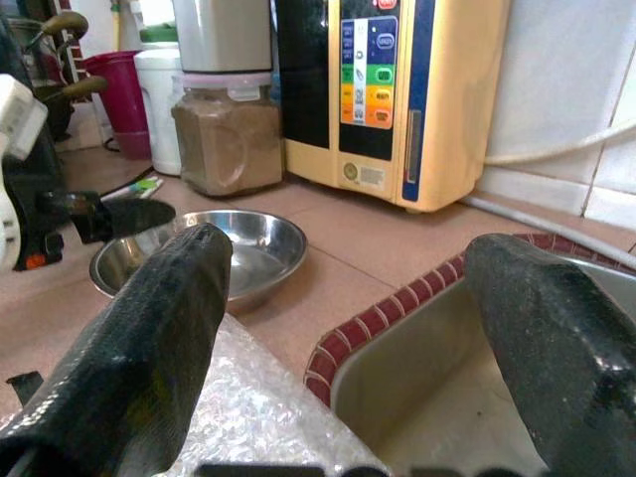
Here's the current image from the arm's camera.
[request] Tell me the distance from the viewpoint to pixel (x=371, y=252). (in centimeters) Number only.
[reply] 36.6
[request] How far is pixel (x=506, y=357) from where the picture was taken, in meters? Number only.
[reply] 0.081
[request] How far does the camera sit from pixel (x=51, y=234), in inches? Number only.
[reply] 9.9
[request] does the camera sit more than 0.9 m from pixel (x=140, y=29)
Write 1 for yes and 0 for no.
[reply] 0
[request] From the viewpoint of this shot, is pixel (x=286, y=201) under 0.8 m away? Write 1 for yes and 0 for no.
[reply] 1
